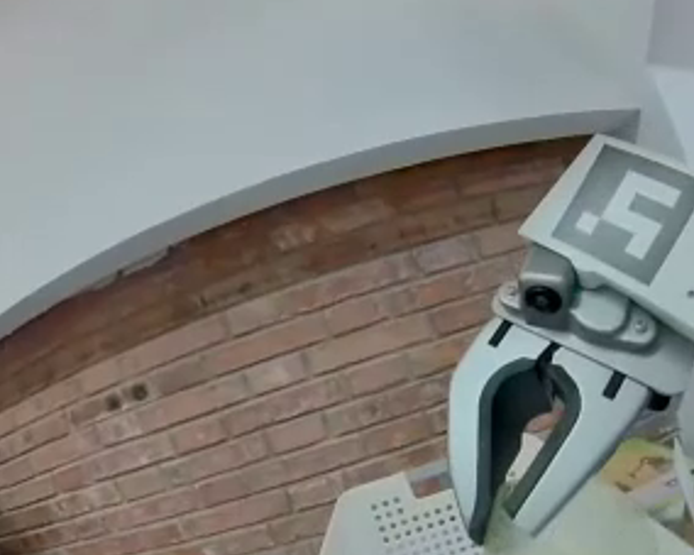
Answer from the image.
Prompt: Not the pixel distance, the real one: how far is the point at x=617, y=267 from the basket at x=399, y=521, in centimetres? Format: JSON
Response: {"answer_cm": 39.7}

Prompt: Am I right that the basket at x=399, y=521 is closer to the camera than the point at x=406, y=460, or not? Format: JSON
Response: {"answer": true}

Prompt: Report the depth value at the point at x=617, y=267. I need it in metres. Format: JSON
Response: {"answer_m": 0.130}

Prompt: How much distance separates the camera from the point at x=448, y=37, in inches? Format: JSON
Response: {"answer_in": 23.5}

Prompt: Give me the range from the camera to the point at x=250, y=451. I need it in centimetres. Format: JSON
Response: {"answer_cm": 63.4}

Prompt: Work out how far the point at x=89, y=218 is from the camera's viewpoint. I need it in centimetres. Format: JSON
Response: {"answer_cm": 59.7}

